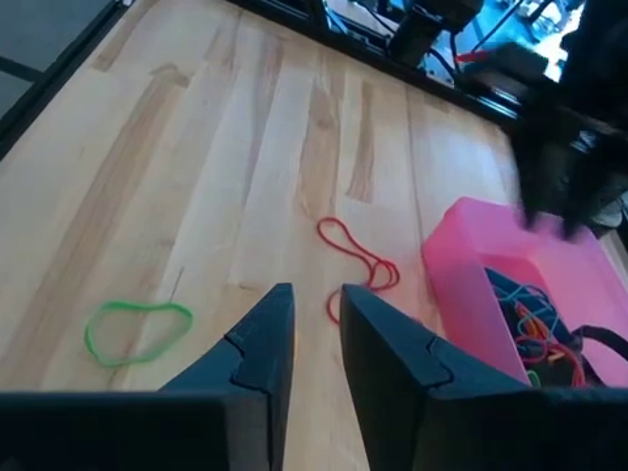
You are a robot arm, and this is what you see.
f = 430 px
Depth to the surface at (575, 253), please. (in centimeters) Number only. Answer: 47.4
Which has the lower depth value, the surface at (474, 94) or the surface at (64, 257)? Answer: surface at (64, 257)
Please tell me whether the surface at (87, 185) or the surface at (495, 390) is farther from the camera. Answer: surface at (87, 185)
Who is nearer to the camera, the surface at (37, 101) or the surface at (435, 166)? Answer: surface at (37, 101)
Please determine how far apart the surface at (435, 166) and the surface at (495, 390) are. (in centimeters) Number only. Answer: 51.0
